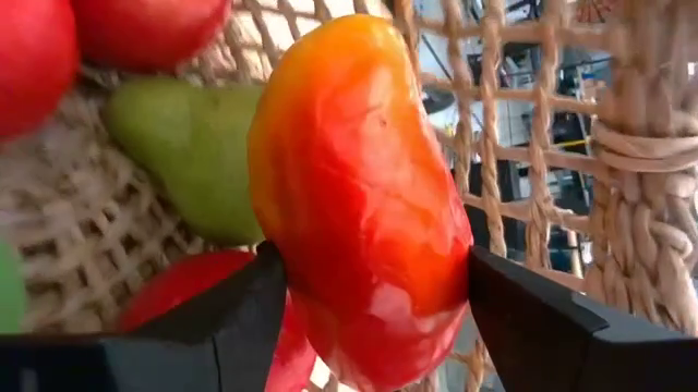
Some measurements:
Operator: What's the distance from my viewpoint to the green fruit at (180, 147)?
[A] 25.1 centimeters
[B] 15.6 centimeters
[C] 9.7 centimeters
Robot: B
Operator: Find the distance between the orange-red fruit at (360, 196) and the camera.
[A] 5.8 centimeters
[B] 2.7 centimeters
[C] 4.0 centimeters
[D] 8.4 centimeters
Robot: D
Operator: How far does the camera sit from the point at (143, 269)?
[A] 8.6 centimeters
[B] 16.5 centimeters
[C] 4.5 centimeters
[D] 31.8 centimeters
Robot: B
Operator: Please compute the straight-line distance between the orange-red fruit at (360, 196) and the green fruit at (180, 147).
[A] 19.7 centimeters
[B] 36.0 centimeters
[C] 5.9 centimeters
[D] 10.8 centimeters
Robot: D
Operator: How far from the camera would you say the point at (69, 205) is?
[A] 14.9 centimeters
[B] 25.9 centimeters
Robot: A
